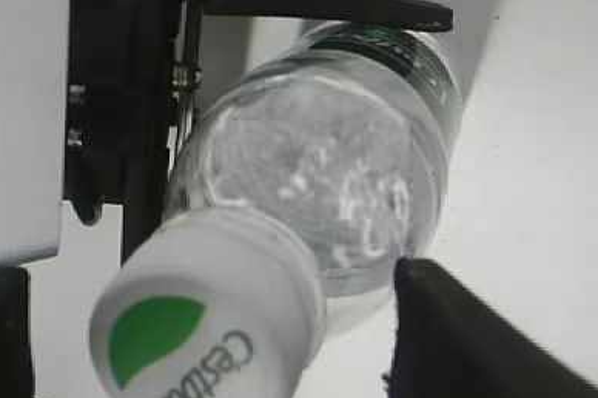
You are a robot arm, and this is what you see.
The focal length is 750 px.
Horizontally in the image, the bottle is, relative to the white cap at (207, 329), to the right.
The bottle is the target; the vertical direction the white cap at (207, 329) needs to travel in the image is up.
